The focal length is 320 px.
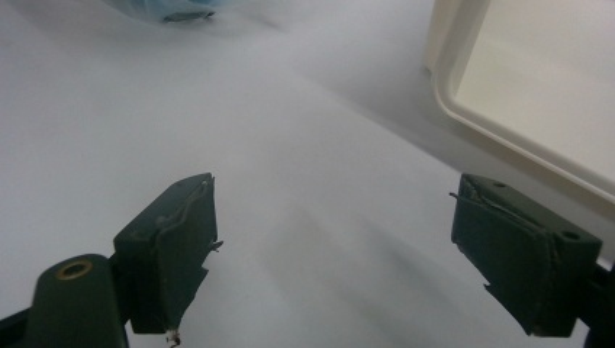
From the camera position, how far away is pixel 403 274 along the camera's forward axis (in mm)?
122

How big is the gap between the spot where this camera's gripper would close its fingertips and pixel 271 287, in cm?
4.4

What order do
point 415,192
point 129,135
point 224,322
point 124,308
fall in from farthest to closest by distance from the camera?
point 129,135
point 415,192
point 224,322
point 124,308

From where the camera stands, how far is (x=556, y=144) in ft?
0.502

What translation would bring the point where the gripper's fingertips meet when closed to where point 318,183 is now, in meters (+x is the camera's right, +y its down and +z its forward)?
(-0.004, -0.002, 0.033)

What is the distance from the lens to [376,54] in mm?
195

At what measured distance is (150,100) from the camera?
17.6cm

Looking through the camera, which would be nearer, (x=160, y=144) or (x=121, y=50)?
(x=160, y=144)

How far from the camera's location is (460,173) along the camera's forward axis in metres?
0.147

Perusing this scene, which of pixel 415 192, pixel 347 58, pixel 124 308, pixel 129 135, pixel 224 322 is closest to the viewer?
pixel 124 308

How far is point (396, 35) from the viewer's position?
20.5 cm

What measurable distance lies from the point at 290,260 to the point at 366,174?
5.3 cm

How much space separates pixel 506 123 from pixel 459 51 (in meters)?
0.056

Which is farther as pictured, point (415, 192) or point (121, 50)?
point (121, 50)

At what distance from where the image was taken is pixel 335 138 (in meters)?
0.159

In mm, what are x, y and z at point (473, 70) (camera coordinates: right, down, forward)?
(96, -60, 181)

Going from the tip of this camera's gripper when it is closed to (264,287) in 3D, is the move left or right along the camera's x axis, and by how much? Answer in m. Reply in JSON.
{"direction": "left", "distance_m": 0.025}

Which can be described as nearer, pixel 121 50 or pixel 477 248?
pixel 477 248

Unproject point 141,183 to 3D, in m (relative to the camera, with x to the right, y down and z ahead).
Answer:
(-0.078, 0.005, 0.147)

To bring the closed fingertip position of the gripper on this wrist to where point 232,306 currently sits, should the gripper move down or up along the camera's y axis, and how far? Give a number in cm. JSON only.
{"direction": "down", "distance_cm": 4.3}

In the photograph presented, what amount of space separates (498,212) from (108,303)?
84 millimetres

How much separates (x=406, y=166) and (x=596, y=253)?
91 millimetres

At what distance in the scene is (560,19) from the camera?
0.677 ft

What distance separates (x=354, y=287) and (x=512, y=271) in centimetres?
6.0

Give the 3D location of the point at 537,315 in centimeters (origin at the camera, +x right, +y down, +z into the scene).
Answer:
(4.8, 3.0, 6.6)

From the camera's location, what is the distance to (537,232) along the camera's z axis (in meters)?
0.065

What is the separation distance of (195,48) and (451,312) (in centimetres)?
20.0
